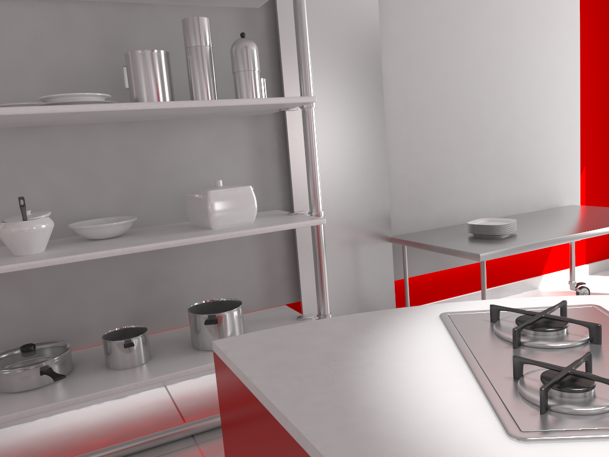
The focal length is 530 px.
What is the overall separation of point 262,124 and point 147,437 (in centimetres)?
156

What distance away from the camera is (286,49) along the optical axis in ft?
8.65

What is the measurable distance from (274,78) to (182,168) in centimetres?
66

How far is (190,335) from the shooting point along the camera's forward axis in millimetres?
2437

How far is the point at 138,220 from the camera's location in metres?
2.47

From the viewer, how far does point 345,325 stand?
1.02m

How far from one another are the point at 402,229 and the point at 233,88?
129 cm

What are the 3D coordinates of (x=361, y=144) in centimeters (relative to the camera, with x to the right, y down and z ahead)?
(31, -46, 288)

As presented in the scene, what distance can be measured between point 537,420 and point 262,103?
5.51ft

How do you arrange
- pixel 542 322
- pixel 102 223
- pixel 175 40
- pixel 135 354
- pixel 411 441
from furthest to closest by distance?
pixel 175 40 → pixel 102 223 → pixel 135 354 → pixel 542 322 → pixel 411 441

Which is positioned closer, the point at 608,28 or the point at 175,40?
the point at 175,40

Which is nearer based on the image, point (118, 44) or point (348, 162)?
point (118, 44)

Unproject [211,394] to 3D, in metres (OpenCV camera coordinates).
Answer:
(-0.48, 0.86, 2.74)

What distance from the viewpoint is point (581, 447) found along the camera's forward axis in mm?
571

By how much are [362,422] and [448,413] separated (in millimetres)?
109

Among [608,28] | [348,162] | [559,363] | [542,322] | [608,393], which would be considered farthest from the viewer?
[608,28]

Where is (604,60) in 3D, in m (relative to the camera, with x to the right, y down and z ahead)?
(2.40, -1.34, 4.22)

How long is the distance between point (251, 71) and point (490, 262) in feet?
8.36

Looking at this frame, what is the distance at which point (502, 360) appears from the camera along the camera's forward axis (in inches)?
31.1

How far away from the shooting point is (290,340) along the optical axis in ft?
3.15

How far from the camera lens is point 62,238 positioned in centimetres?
228

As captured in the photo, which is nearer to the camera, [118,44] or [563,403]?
[563,403]

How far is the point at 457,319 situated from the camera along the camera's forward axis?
98 cm
